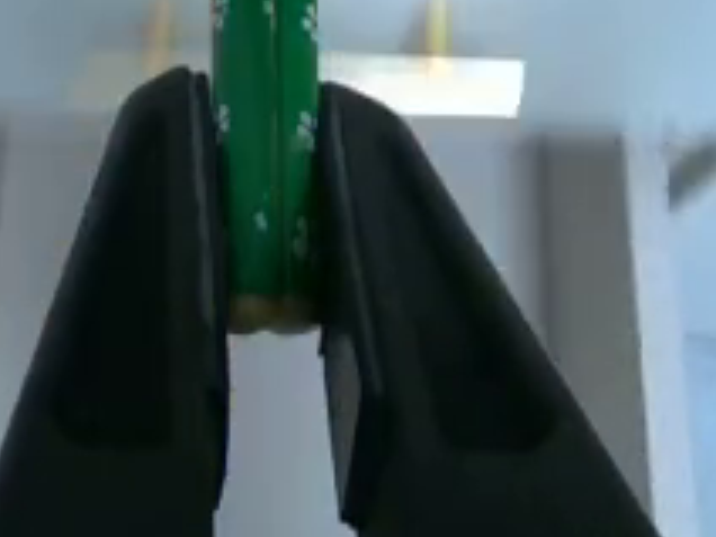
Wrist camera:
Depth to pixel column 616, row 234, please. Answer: around 0.587 m
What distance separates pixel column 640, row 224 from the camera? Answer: around 0.572 m
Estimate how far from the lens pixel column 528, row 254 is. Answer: around 0.656 m
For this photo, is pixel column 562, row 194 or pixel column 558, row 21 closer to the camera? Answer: pixel column 558, row 21
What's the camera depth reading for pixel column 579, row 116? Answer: around 0.463 m
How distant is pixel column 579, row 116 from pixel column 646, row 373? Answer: around 0.153 m
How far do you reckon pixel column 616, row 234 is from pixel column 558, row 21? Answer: around 0.229 m
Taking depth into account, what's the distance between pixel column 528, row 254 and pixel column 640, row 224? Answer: around 0.094 m
